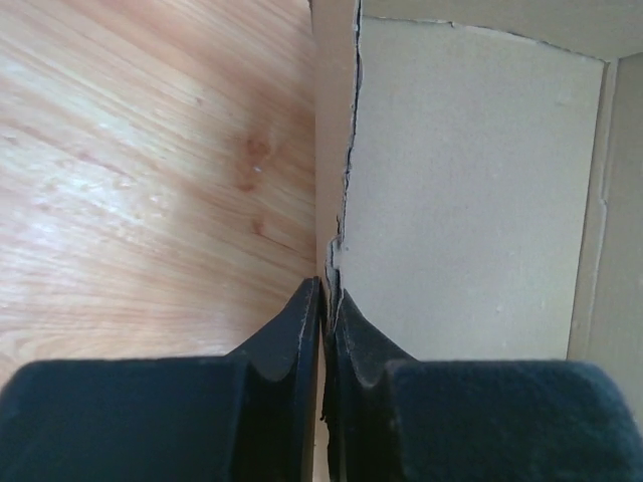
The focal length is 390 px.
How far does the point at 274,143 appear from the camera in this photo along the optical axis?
18.5 centimetres

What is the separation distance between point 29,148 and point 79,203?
26mm

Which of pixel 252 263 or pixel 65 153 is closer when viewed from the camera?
pixel 65 153

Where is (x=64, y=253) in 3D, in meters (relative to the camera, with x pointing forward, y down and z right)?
(0.159, 0.004, -0.108)

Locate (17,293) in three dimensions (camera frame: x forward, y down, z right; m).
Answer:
(0.155, 0.020, -0.124)

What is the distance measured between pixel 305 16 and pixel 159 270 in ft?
0.439

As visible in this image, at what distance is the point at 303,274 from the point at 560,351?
18.6 cm

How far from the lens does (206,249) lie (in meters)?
0.181

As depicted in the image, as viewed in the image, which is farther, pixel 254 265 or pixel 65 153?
pixel 254 265

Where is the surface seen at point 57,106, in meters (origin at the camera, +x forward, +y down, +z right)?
(0.150, -0.053, -0.104)

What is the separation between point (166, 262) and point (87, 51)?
8.9 centimetres

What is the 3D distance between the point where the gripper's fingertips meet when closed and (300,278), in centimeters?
5.4

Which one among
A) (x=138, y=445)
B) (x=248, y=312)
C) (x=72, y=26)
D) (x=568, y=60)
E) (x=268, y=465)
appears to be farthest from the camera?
(x=568, y=60)

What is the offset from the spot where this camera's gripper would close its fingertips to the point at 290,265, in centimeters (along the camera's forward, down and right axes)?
(4.9, -0.8, -1.8)

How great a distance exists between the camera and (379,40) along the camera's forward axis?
0.198 metres

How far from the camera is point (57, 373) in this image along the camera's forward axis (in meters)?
0.034

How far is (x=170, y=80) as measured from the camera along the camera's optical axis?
163 millimetres

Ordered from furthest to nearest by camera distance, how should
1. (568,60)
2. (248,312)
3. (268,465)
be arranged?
(568,60) > (248,312) > (268,465)

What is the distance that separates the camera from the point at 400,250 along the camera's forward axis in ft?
0.713

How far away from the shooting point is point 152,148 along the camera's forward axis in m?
0.165

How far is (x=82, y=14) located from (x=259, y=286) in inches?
5.21

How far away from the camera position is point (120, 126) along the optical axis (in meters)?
0.159

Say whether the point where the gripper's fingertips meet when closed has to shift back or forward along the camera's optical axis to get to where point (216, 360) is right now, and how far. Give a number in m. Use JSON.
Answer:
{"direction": "back", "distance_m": 0.114}

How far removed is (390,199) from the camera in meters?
0.212

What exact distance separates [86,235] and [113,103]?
5.5cm

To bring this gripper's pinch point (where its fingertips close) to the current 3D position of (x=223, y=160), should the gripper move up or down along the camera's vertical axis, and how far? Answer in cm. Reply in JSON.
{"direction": "up", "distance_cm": 5.7}

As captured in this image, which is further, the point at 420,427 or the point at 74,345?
the point at 74,345
